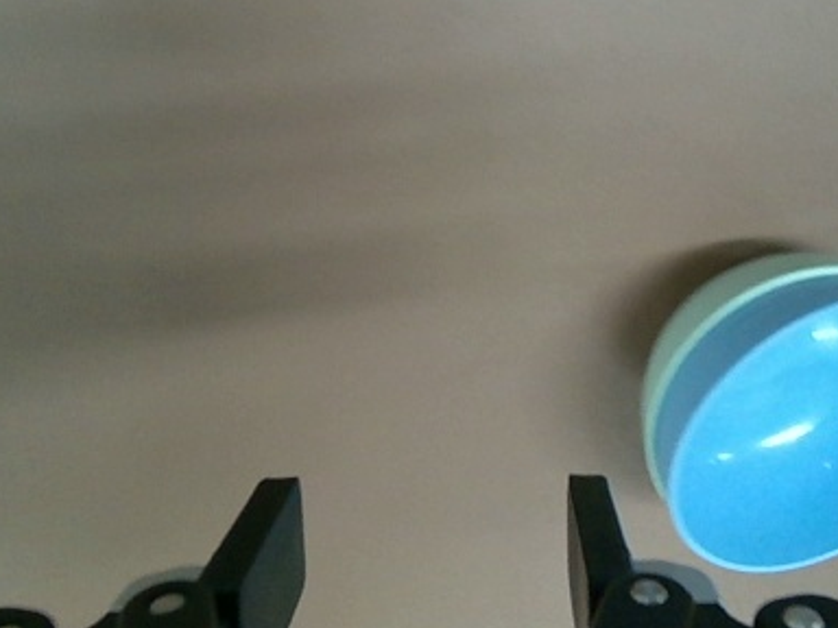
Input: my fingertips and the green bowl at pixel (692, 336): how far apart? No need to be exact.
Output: The green bowl at pixel (692, 336) is located 182 mm from the end effector's fingertips.
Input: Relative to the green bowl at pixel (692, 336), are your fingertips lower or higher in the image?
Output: The fingertips are lower in the image.
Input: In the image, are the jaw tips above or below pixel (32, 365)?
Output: In the image, the jaw tips are below pixel (32, 365).
